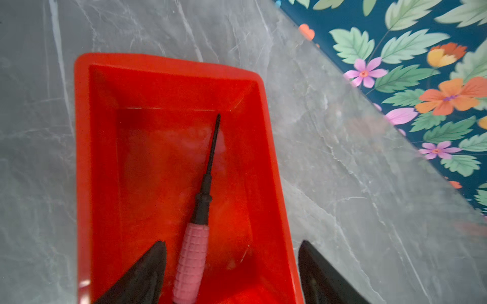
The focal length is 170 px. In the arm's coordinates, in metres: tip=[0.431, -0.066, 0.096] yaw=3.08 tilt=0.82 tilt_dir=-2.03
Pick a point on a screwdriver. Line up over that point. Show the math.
Screwdriver: pixel (202, 208)
Spot straight below the gripper: (206, 235)
Offset right in the image ≈ -0.003 m
Offset up in the image ≈ 0.022 m
Image right, in the arm's axes = (cos(yaw), sin(yaw)) = (cos(3.08), sin(3.08)) = (-0.998, 0.062)
Image up, in the arm's axes = (-sin(yaw), cos(yaw)) = (-0.062, -0.998)
Move = offset right · image right + offset up · image up = -0.003 · (-0.998, 0.062) + 0.022 · (-0.062, -0.998) = (0.002, -0.022) m
New position = tip + move = (0.431, -0.066) + (0.002, -0.022) = (0.433, -0.088) m
Length of the move = √(0.002² + (-0.022)²) = 0.022 m
Lined up already (within 0.02 m)? 0.022 ≥ 0.02, so no
